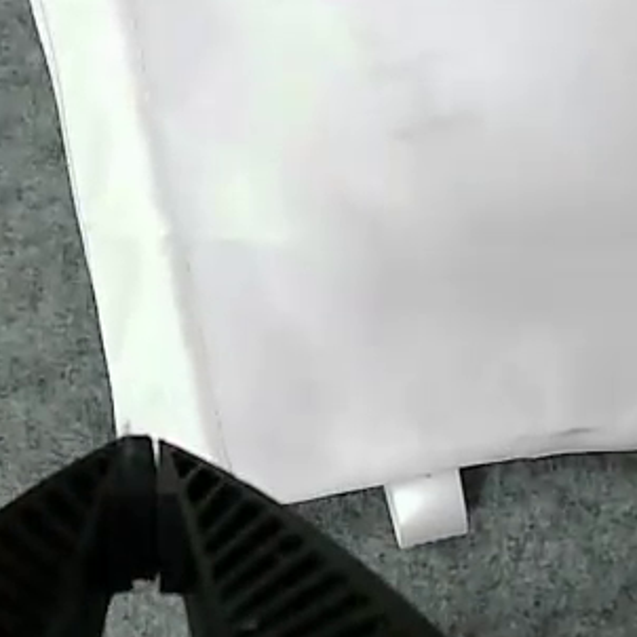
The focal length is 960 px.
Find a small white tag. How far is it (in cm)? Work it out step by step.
Pixel: (427, 505)
Endpoints: (390, 518), (464, 500)
Span in pixels = sqrt((464 - 390)^2 + (518 - 500)^2) = 76 px
Actual span ≈ 1.5 cm
Distance = focal length * actual span / span in pixels = 960 * 1.5 / 76 = 18.9 cm
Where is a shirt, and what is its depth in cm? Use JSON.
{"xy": [490, 148], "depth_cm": 19.2}
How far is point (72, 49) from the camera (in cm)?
20.5
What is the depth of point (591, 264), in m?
0.189
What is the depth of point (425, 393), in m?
0.194
